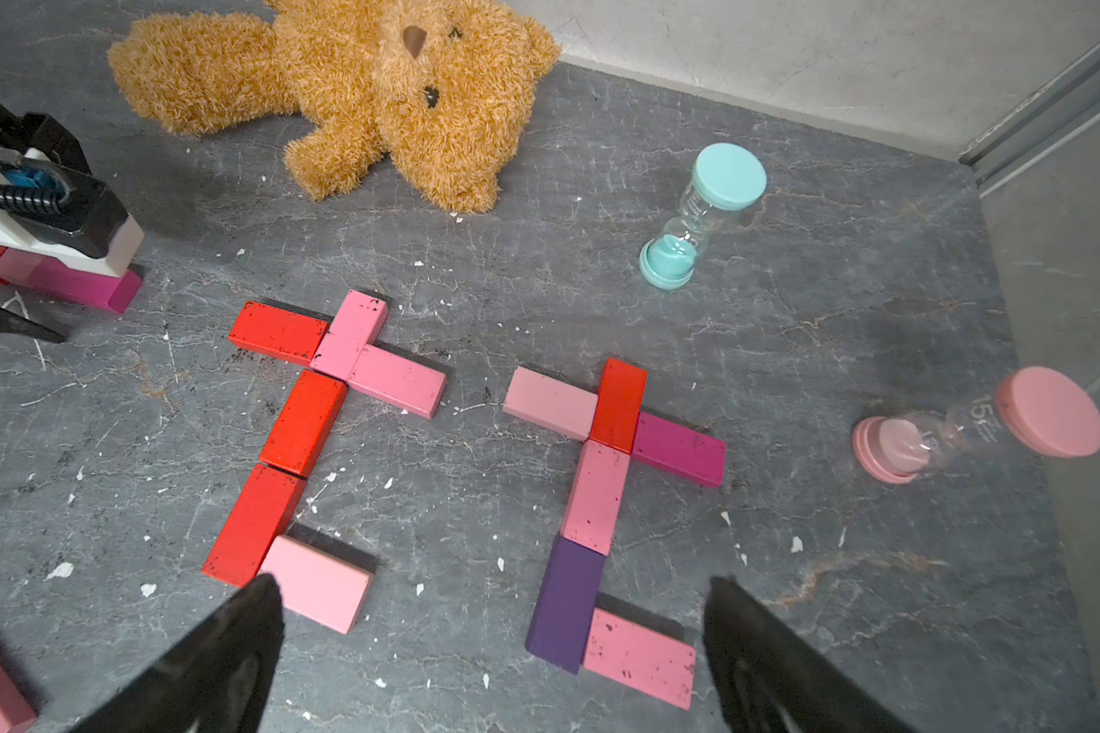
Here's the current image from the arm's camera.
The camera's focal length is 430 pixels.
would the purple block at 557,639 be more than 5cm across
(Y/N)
N

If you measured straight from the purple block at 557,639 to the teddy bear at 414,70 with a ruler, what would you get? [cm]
33.9

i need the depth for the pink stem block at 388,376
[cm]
28.9

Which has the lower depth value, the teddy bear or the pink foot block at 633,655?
pink foot block

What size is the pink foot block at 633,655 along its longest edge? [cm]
6.1

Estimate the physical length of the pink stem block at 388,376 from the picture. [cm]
6.1

